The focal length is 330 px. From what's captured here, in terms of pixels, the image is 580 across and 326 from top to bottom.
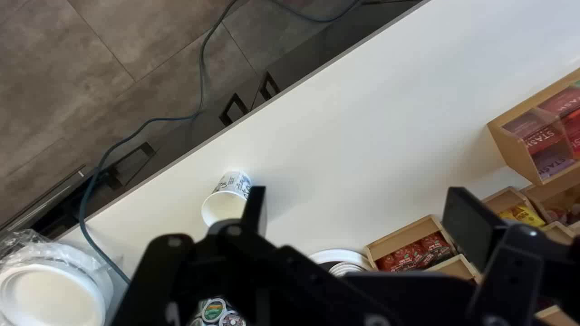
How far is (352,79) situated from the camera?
1.925 feet

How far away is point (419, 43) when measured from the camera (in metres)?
0.56

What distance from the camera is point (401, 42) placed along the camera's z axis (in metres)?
0.56

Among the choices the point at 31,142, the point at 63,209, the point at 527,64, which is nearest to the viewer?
the point at 527,64

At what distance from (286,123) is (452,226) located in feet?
1.59

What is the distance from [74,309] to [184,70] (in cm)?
98.9

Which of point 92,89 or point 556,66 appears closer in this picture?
point 556,66

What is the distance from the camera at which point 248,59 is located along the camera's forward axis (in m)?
1.39

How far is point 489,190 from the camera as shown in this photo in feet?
2.25

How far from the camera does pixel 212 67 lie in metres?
1.40

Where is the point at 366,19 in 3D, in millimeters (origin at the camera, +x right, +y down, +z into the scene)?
(272, -531, 1214)

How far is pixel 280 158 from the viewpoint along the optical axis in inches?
25.64

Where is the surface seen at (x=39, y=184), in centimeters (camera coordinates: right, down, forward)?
(-122.5, 9.8, 161.4)

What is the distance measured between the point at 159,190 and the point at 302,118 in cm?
32.6

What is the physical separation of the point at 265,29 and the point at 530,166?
1078 mm

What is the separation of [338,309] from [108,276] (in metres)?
0.83

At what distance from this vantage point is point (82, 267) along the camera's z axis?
2.284 feet

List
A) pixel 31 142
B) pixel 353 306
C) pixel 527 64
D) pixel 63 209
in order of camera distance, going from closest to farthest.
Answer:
pixel 353 306 → pixel 527 64 → pixel 63 209 → pixel 31 142

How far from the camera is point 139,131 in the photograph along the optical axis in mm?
1407

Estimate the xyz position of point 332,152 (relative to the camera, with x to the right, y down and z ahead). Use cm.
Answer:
(7.9, -2.4, 64.7)

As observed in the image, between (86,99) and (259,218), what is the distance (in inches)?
63.89

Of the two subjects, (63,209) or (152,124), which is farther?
(152,124)

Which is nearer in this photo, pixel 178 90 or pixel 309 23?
pixel 309 23
